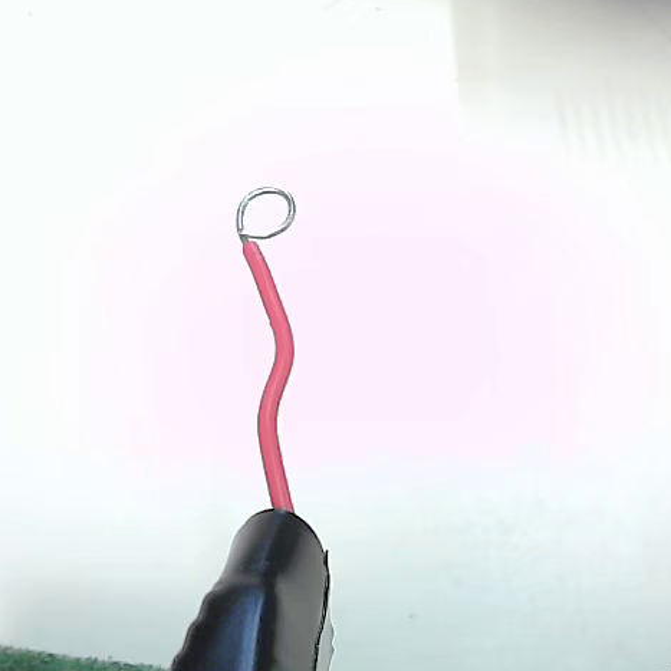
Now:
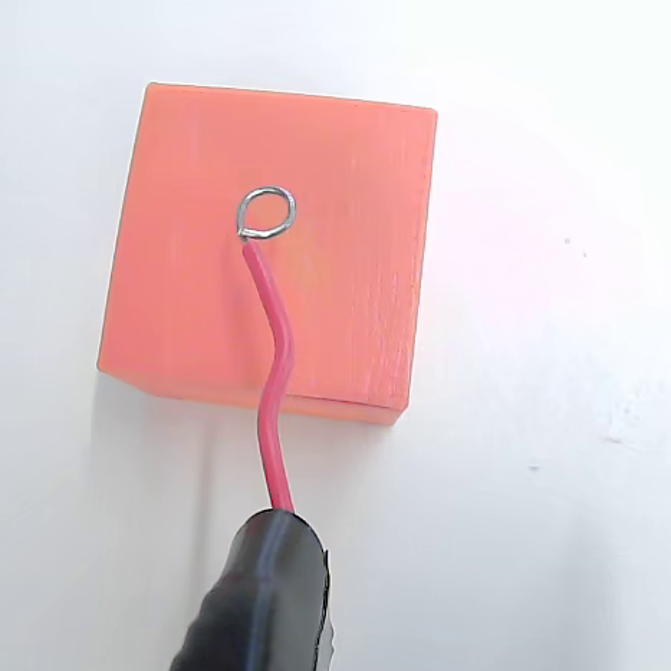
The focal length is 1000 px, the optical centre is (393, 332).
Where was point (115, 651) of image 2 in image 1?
out of view
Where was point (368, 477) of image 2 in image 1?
out of view
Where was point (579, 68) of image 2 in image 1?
out of view
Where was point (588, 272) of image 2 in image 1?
out of view
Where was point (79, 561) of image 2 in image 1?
out of view
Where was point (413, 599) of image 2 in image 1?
out of view
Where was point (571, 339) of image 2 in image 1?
out of view
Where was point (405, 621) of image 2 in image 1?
out of view
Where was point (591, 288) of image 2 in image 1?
out of view
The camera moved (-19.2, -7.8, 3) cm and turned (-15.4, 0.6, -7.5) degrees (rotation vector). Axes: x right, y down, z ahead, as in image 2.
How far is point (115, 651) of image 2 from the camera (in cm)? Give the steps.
Same point in image 1: out of view, so can't triangulate
Depth by eye ≈ 18.9 cm
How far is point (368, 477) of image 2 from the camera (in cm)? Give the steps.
Same point in image 1: out of view, so can't triangulate
Depth by eye ≈ 19.8 cm
